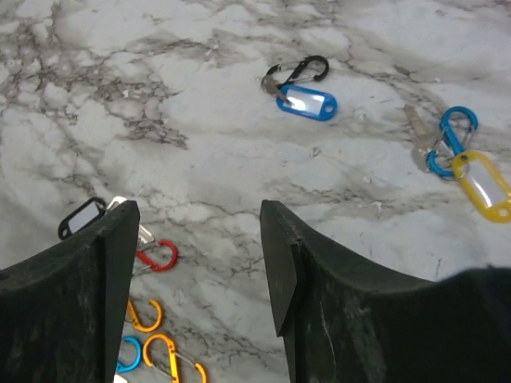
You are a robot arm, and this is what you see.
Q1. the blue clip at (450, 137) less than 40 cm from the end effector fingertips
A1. Yes

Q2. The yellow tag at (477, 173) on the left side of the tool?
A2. No

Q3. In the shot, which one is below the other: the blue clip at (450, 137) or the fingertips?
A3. The fingertips

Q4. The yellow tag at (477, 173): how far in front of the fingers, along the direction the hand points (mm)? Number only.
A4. 61

